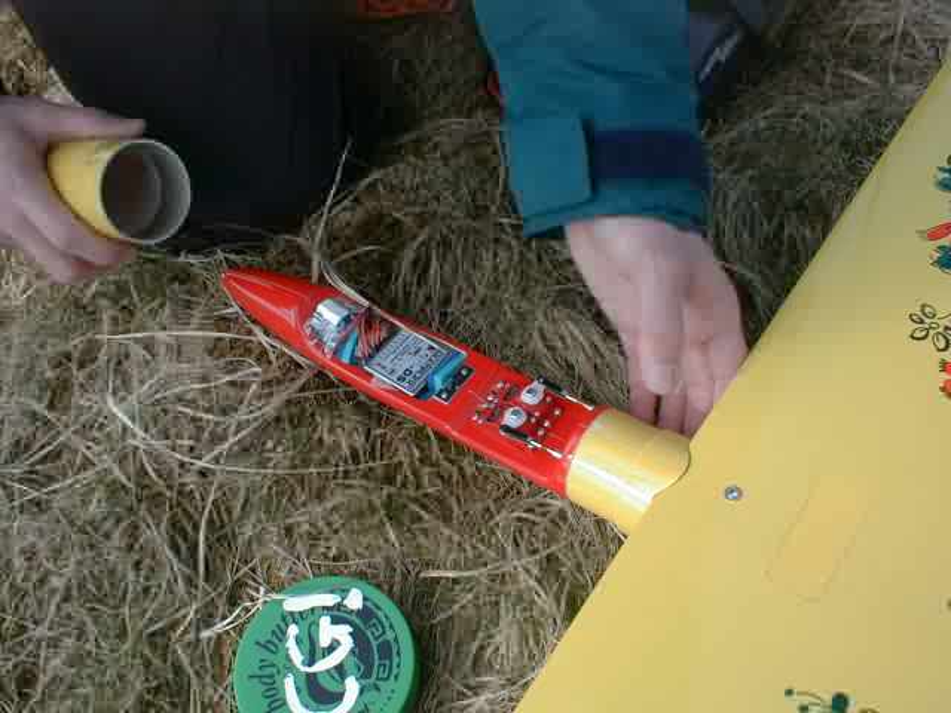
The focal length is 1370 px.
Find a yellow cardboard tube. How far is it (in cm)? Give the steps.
Position in the image: (124, 187)
Edges: (46, 161), (189, 210)
Size in the image = sqrt((189 - 46)^2 + (210 - 161)^2) = 151 px
Physical size: about 8.0 cm
Distance from the camera = focal length * physical size / size in the image = 1370 * 8.0 / 151 = 72.6 cm
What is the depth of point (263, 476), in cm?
77.7
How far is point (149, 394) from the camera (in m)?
0.811
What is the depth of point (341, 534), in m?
0.752
